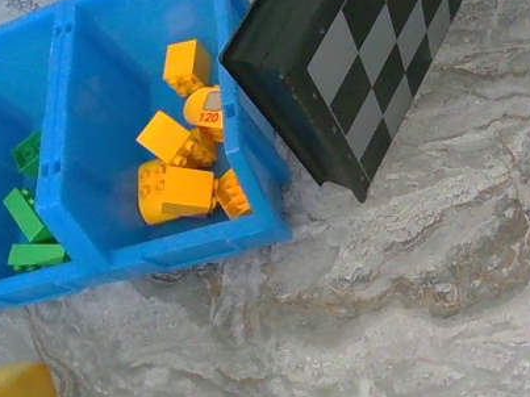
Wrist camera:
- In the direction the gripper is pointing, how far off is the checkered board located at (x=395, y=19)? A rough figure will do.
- 11in
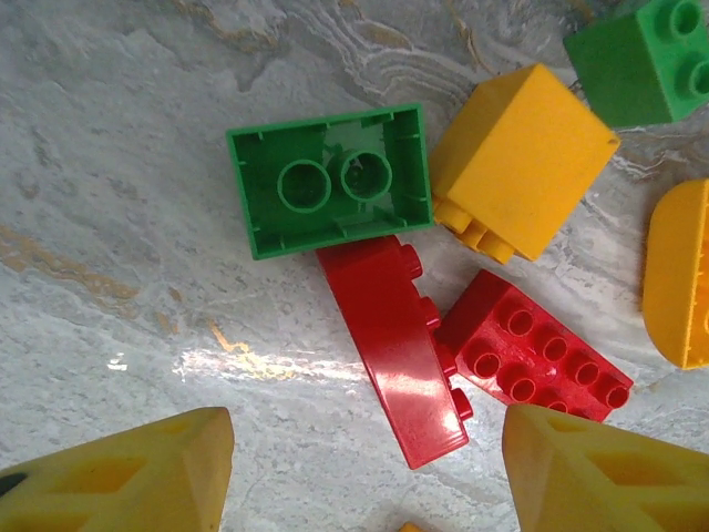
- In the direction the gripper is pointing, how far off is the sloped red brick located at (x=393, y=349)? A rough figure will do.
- 1in
